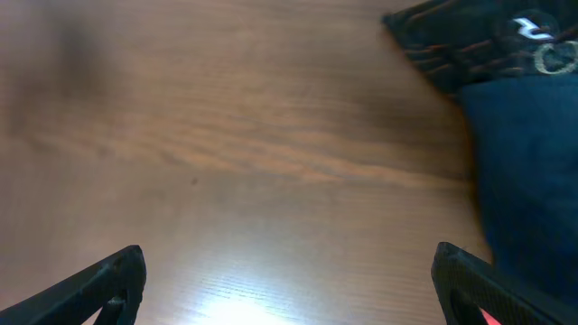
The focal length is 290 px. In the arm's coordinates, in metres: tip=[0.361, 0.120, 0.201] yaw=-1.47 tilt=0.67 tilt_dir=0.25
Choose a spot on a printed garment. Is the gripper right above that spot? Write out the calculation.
Printed garment: pixel (470, 41)
Where the gripper would land: (311, 243)
Error right in the image ≈ 0.175 m
Error up in the image ≈ 0.212 m
Image right, in the arm's axes = (cos(yaw), sin(yaw)) = (cos(-1.47), sin(-1.47)) = (0.101, -0.995)
Image up, in the arm's axes = (-sin(yaw), cos(yaw)) = (0.995, 0.101)
Move = error right × image right + error up × image up = 0.175 × (0.101, -0.995) + 0.212 × (0.995, 0.101) = (0.229, -0.153) m
Target = tip + move = (0.361, 0.120) + (0.229, -0.153) = (0.590, -0.033) m
Length of the move = √(0.229² + (-0.153)²) = 0.275 m
Lined up (within 0.02 m)? 0.275 ≥ 0.02, so no
